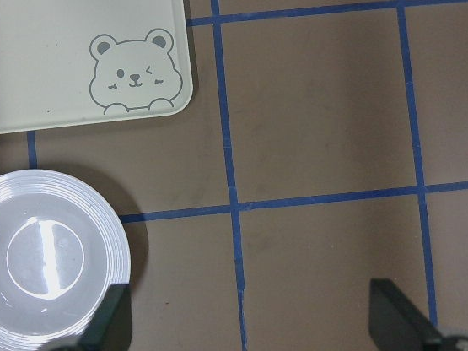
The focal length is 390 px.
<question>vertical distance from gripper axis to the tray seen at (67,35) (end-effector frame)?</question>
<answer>Up by 0.162 meters.</answer>
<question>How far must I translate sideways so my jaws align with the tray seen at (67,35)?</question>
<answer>Left by 0.201 meters.</answer>
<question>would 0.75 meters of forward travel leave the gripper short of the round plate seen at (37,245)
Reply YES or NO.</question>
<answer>NO.</answer>
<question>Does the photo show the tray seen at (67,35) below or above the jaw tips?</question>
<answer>Above.</answer>
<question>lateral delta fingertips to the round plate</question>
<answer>Left by 0.235 meters.</answer>
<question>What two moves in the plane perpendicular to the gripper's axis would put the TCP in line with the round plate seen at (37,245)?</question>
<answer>Left by 0.235 meters; down by 0.097 meters.</answer>
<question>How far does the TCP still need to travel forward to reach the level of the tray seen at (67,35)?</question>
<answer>0.349 meters.</answer>
